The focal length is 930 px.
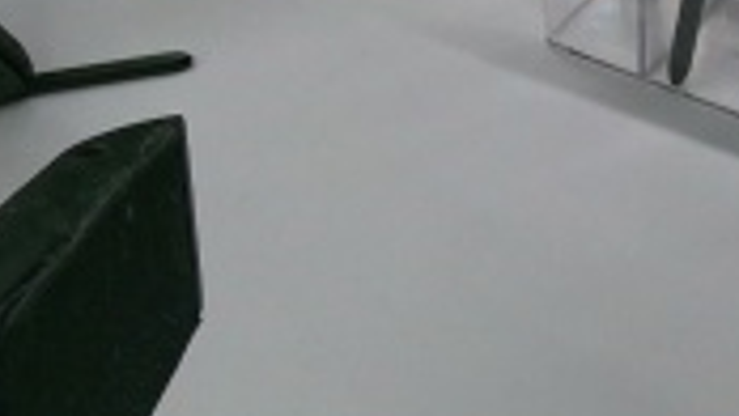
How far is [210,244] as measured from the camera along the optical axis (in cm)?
29.0

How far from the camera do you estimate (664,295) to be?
0.242m

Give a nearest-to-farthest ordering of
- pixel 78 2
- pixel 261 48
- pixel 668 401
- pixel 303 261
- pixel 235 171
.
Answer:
pixel 668 401 < pixel 303 261 < pixel 235 171 < pixel 261 48 < pixel 78 2

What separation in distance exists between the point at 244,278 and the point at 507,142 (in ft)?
0.299

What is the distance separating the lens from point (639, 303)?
24.2 cm

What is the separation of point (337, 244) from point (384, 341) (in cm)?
3.9

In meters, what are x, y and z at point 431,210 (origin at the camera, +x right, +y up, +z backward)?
(0.019, 0.000, -0.281)

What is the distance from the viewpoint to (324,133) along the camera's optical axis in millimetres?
315

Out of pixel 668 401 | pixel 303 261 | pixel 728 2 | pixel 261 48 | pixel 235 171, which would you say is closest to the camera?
pixel 668 401

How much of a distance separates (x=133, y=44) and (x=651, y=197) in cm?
21.5

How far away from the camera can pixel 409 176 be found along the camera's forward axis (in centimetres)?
29.3

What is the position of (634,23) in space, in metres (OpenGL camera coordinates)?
(0.085, 0.059, -0.283)

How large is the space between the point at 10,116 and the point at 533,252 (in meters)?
0.207

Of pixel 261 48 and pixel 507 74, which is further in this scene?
pixel 261 48

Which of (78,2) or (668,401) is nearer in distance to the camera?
(668,401)

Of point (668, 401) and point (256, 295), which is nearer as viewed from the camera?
point (668, 401)

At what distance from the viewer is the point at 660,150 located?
27.7 centimetres

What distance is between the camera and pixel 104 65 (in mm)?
358

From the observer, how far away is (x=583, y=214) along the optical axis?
0.267 metres

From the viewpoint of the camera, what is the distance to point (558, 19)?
0.309m

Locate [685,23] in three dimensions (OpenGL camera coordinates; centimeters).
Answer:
(9.6, 5.6, -26.7)

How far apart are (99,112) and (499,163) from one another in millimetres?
152

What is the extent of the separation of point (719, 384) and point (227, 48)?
0.222 meters
